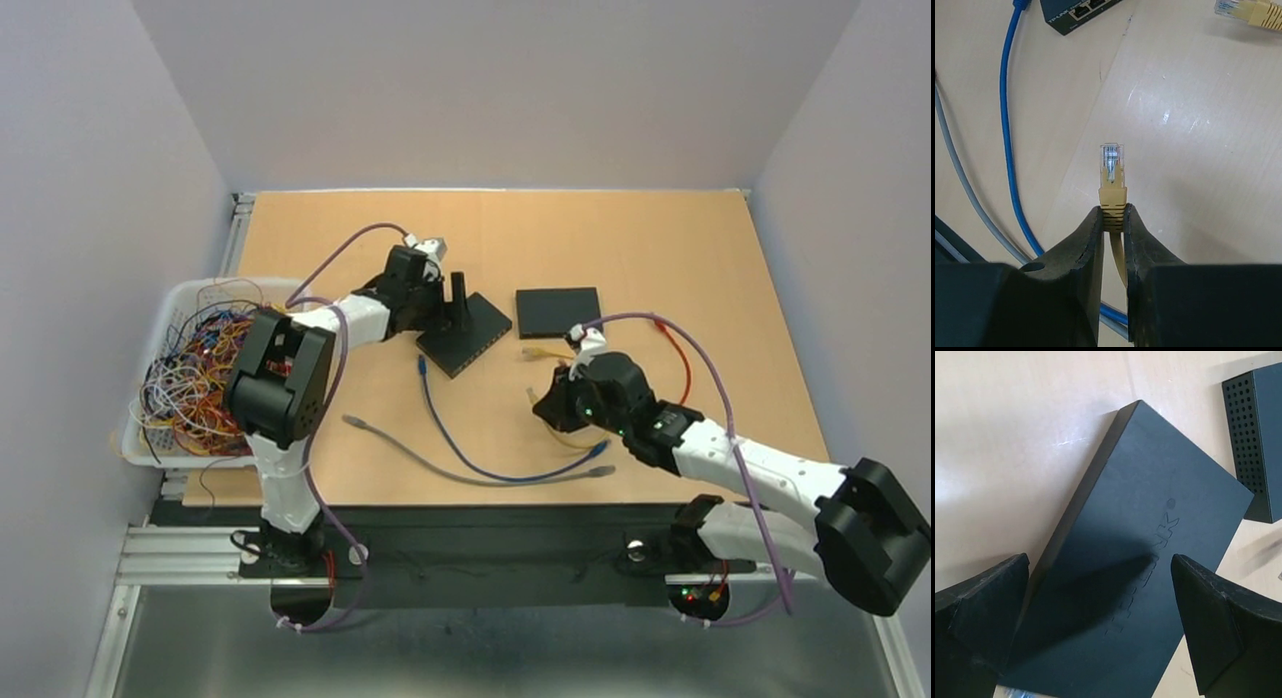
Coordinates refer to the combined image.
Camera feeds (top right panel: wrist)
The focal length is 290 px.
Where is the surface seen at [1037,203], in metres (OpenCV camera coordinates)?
(-0.064, 0.027, 0.263)

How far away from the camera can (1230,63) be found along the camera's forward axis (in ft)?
0.624

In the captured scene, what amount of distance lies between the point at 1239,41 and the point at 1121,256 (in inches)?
6.36

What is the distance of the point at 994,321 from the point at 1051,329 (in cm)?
2.5

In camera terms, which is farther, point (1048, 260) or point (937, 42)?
point (937, 42)

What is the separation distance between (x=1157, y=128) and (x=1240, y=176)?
0.068m

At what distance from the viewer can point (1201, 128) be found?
198 millimetres

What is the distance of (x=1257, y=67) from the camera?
0.183 m

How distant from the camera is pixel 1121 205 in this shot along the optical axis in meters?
0.140

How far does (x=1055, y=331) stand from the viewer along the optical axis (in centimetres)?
5.6

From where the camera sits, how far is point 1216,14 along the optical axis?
19.6cm

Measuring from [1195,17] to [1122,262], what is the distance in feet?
0.582

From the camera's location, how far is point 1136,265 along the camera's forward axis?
74 mm

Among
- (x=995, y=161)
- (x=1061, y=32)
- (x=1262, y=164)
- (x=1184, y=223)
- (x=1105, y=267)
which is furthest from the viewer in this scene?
(x=995, y=161)

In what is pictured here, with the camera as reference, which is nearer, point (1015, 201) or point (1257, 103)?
point (1257, 103)

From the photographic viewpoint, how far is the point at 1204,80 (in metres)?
0.198

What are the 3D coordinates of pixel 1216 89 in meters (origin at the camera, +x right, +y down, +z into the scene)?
(0.075, -0.059, 0.194)
